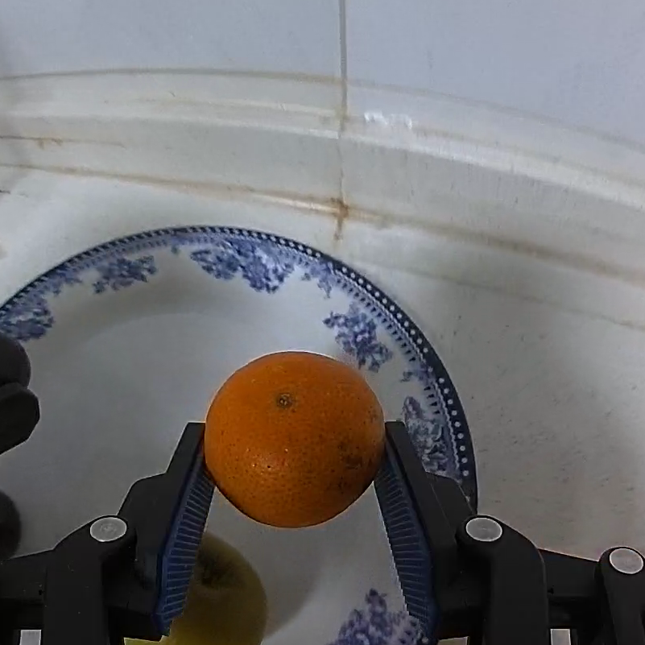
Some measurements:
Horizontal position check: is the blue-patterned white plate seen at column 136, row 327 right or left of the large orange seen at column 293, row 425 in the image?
left
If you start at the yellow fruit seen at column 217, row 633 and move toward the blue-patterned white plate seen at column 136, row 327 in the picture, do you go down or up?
up
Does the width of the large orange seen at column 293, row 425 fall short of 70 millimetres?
Yes.
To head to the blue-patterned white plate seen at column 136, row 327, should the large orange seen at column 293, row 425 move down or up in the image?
up
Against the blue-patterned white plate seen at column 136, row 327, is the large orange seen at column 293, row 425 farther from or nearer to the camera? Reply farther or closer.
closer
